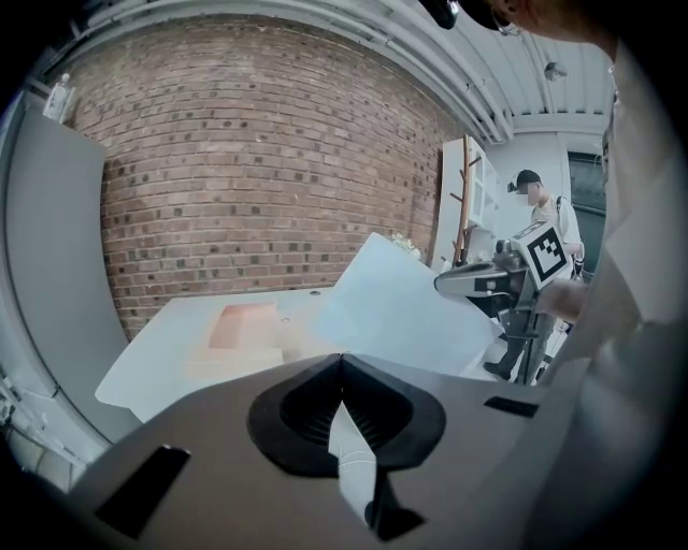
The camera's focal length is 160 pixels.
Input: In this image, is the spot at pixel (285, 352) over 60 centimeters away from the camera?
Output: No.
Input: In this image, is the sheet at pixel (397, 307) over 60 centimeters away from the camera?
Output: No.
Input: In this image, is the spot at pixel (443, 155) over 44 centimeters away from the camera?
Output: Yes.
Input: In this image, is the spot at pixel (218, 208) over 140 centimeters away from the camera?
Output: No.
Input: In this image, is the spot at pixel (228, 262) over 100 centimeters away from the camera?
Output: No.
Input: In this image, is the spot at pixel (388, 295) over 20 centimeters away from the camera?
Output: Yes.
